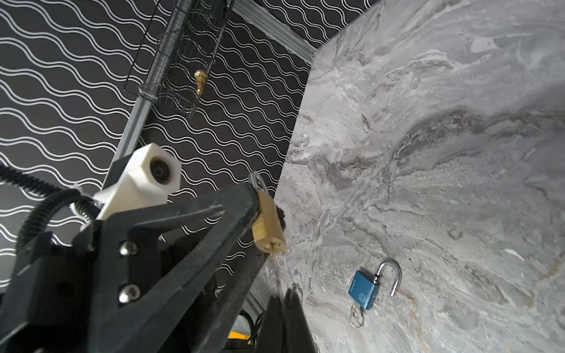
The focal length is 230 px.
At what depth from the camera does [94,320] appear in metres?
0.091

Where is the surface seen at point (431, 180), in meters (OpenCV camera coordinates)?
(0.195, 0.006, 0.302)

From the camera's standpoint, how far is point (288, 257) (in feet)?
1.710

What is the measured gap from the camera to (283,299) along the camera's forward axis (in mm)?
87

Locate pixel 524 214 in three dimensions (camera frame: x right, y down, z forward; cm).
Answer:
(22.9, 3.3, 21.8)

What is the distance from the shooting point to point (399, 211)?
0.328m

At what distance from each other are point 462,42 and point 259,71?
1.753 ft

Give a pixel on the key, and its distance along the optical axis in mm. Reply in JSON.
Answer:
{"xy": [277, 274], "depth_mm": 538}

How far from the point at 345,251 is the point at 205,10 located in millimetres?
666

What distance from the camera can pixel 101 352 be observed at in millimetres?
84

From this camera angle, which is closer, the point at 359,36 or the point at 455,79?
the point at 455,79

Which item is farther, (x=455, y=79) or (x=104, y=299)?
(x=455, y=79)

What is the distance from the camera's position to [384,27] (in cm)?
48.1

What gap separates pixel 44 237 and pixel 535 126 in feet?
1.282

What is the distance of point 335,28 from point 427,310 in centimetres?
69.1

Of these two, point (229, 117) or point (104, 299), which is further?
point (229, 117)

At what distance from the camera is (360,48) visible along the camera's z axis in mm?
532

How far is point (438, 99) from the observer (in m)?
0.329
